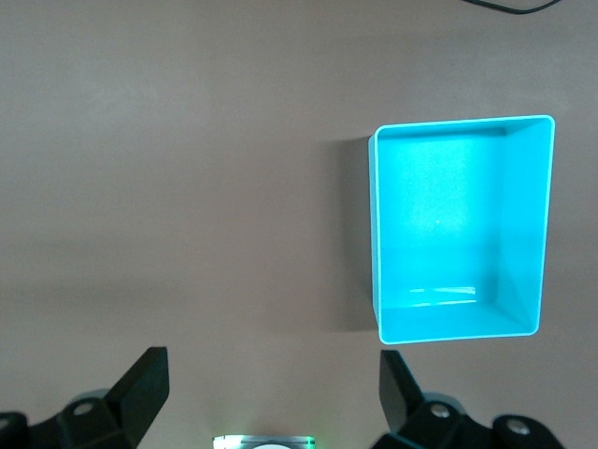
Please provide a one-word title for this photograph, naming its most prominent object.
Bin

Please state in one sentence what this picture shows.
An empty, bright blue rectangular bin rests on a plain grey-brown surface, with two black gripper fingers visible at the bottom edge.

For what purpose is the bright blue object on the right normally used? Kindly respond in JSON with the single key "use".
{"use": "holding or storing items"}

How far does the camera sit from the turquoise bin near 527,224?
0.544 meters.

